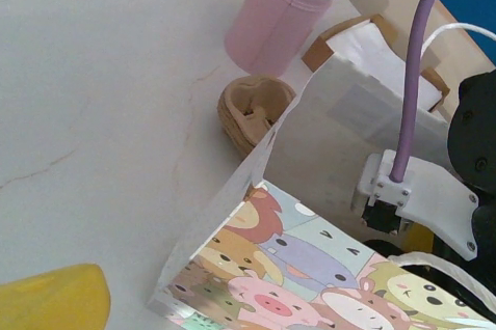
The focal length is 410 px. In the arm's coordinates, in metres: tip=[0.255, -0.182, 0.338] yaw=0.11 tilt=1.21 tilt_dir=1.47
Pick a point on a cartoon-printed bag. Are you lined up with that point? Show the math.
Cartoon-printed bag: pixel (282, 290)
Where the gripper would land, going straight down: below the image
Gap right in the image ≈ 0.065 m
Gap up in the image ≈ 0.055 m
Image right, in the arm's axes = (cos(yaw), sin(yaw)) = (cos(0.11), sin(0.11)) = (0.994, 0.110)
Image up, in the arm's axes = (-sin(yaw), cos(yaw)) = (-0.110, 0.994)
Move = gap right × image right + gap up × image up = 0.065 × (0.994, 0.110) + 0.055 × (-0.110, 0.994) = (0.059, 0.062) m
Target = tip + move = (0.255, -0.182) + (0.059, 0.062) = (0.314, -0.120) m
Distance to move = √(0.059² + 0.062²) = 0.086 m
Lined up (within 0.02 m)? 0.086 ≥ 0.02, so no
